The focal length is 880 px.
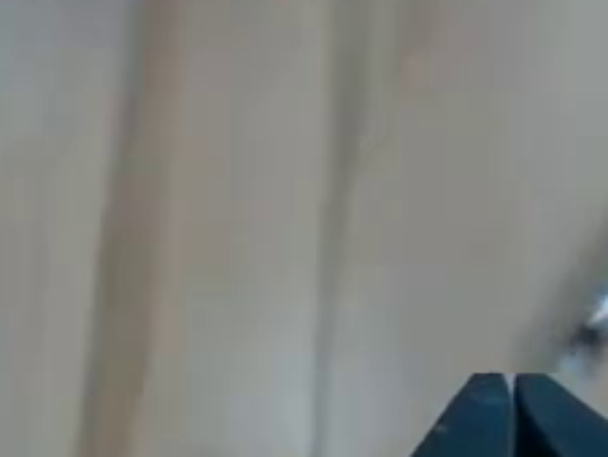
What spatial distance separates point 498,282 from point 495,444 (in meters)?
0.085

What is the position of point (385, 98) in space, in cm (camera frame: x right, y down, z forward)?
(1.7, -2.6, 17.5)

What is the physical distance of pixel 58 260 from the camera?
7.08 inches

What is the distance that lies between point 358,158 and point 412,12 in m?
0.032

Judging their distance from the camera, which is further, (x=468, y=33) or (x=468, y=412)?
(x=468, y=33)

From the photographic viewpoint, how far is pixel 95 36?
189 millimetres

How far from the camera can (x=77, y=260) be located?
17.9cm

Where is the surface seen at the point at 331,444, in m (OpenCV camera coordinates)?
(0.006, 0.040, 0.162)

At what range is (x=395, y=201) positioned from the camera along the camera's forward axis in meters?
0.170

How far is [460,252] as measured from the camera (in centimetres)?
16.5

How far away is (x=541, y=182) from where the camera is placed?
0.542ft

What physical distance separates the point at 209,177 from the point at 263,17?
35 mm

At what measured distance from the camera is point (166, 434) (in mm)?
168

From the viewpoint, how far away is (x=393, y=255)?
0.168 m

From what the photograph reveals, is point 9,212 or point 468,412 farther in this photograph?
point 9,212

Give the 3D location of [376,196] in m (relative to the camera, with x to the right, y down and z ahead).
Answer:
(0.015, -0.006, 0.171)

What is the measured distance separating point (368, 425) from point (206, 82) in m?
0.075

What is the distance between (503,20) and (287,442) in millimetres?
92

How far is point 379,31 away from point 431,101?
18 mm

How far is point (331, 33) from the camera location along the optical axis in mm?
180
